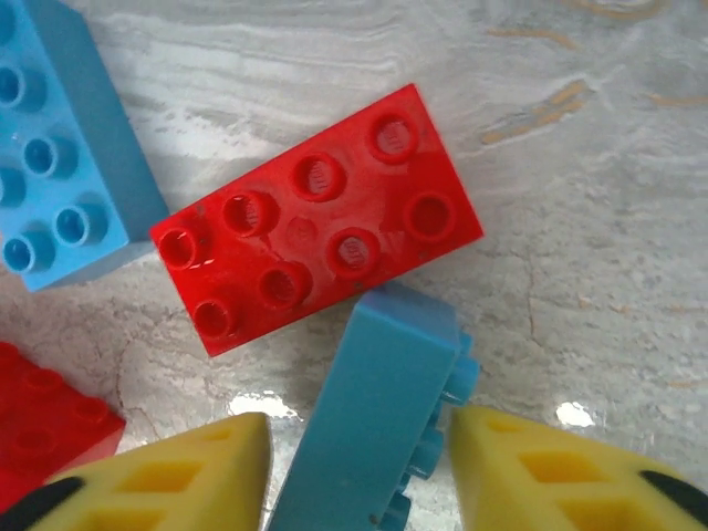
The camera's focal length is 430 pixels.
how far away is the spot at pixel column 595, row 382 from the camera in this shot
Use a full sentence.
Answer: The spot at pixel column 595, row 382 appears at a camera distance of 97 mm.
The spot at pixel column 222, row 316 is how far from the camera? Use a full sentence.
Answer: The range from the camera to the spot at pixel column 222, row 316 is 93 mm.
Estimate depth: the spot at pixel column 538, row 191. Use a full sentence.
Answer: The spot at pixel column 538, row 191 appears at a camera distance of 94 mm.
